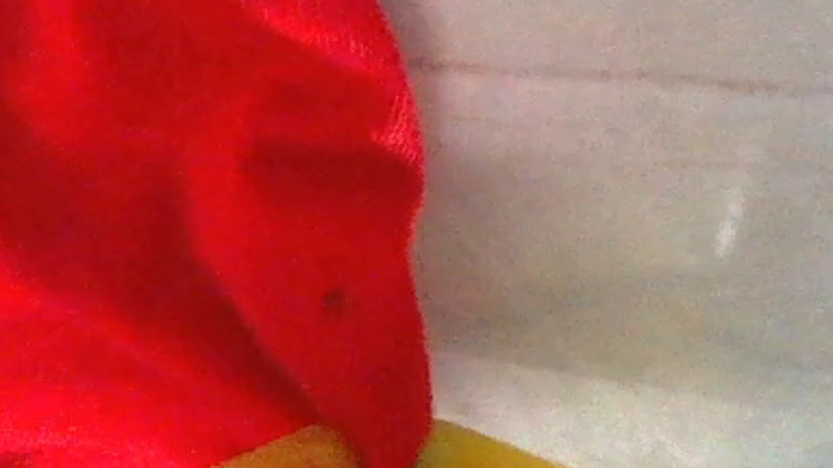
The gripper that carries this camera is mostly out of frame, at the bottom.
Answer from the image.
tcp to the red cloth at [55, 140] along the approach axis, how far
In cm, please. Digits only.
1.5
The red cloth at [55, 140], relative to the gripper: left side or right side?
left
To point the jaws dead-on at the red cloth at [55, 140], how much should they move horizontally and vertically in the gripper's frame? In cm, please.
left by 3.6, up by 3.2
